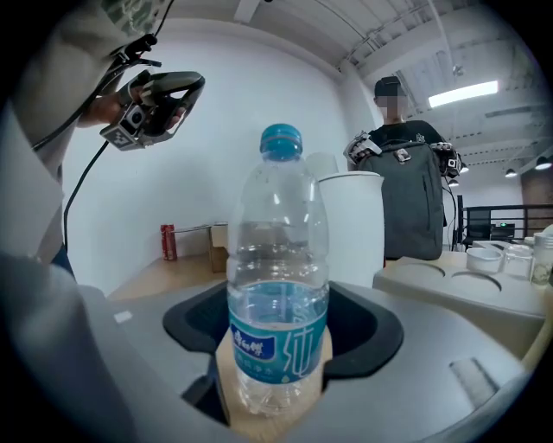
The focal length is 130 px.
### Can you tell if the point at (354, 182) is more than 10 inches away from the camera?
No.

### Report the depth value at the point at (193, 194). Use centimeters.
51.7 centimeters.

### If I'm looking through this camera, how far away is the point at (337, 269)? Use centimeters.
19.0 centimeters.

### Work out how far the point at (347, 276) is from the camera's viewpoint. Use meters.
0.184 meters.

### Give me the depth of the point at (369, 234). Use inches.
7.2 inches.

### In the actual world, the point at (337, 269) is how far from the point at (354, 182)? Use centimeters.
13.9 centimeters.

